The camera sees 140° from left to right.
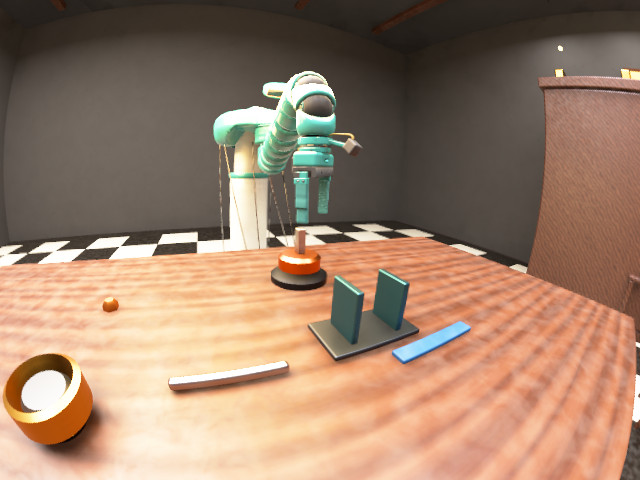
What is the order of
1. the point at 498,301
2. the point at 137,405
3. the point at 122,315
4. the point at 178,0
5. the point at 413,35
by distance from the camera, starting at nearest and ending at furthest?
1. the point at 137,405
2. the point at 122,315
3. the point at 498,301
4. the point at 178,0
5. the point at 413,35

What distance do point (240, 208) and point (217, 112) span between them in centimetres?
381.0

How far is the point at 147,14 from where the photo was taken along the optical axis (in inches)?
111.05

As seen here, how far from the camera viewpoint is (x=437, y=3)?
284.6 cm

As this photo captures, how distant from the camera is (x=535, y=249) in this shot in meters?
2.215

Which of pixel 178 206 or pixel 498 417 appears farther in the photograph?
pixel 178 206

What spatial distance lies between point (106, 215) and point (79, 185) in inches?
32.11

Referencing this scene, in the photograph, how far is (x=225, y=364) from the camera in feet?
1.032

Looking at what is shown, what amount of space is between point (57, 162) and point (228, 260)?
521.9 centimetres

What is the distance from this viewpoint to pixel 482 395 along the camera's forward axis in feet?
0.840

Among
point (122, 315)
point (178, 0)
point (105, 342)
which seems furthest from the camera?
point (178, 0)

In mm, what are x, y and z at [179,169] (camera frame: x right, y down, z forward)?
(-2497, -1253, 4071)

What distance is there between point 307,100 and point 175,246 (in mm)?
3509

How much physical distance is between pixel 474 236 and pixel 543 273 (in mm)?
2468

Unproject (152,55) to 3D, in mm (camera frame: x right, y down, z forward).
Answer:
(-3031, -3339, 3200)

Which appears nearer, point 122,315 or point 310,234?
point 122,315

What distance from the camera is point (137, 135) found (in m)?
3.549

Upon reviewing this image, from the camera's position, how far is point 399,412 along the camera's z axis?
0.816ft

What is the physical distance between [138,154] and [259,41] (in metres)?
3.123

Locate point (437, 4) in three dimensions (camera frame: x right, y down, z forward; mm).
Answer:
(2031, -4070, 2875)

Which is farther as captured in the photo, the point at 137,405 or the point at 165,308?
the point at 165,308

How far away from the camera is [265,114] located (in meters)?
1.018

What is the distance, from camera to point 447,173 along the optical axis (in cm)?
495.6
